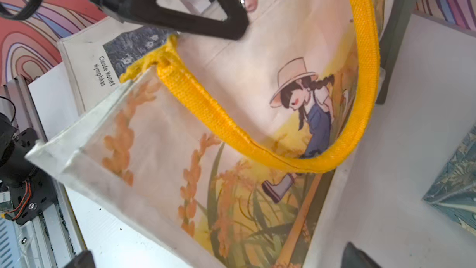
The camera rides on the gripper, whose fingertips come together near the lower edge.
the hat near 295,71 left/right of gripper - right
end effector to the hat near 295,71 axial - 150 millimeters
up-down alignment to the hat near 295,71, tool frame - up by 22 millimeters
